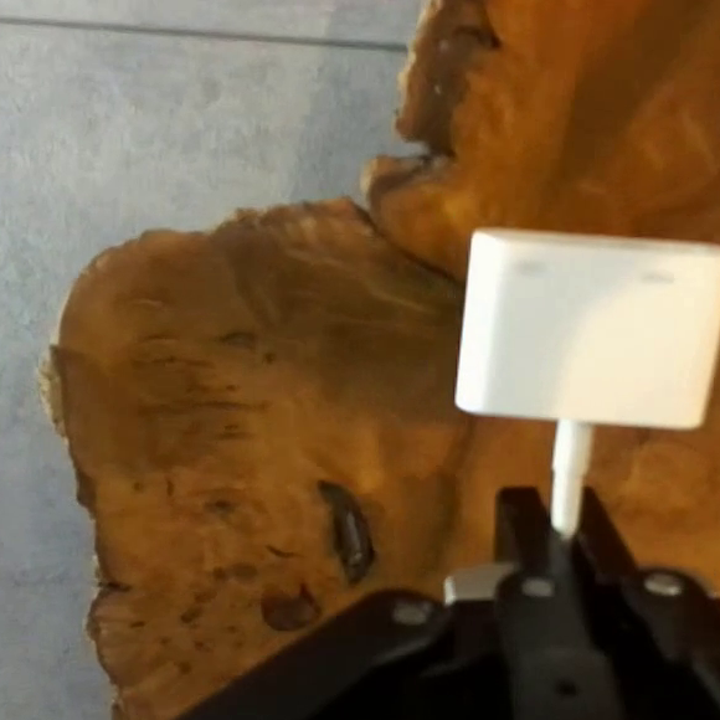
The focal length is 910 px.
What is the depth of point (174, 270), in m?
0.186
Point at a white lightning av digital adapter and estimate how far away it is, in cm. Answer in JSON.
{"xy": [594, 328], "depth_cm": 13.1}
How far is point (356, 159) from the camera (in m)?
0.225
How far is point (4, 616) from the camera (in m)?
0.278
